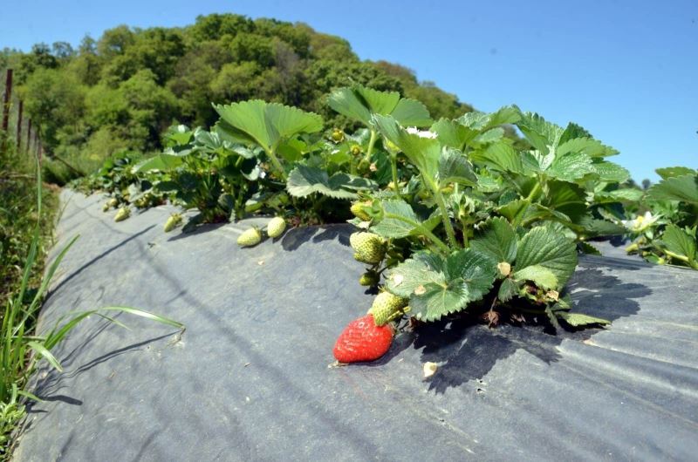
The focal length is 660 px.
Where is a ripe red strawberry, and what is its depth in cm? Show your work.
Pixel: (363, 341)
Endpoints: (334, 352), (392, 329)
Span in pixels = √((392 - 334)² + (352 - 329)²) = 62 px
Actual span ≈ 3.9 cm
Distance = focal length · actual span / span in pixels = 660 · 3.9 / 62 = 41.5 cm
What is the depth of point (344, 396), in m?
0.388
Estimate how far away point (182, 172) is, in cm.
83.3
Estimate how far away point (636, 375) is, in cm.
34.4
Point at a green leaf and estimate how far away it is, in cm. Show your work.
Pixel: (266, 121)
Endpoints: (221, 118), (322, 125)
Span in pixels = √((322 - 221)² + (125 - 118)²) = 101 px
Actual span ≈ 9.3 cm
Distance = focal length · actual span / span in pixels = 660 · 9.3 / 101 = 60.8 cm
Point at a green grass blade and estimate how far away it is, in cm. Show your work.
Pixel: (144, 315)
Endpoints: (100, 308), (183, 324)
Span in pixels = √((183 - 100)² + (324 - 308)²) = 85 px
Actual span ≈ 7.0 cm
Distance = focal length · actual span / span in pixels = 660 · 7.0 / 85 = 54.4 cm
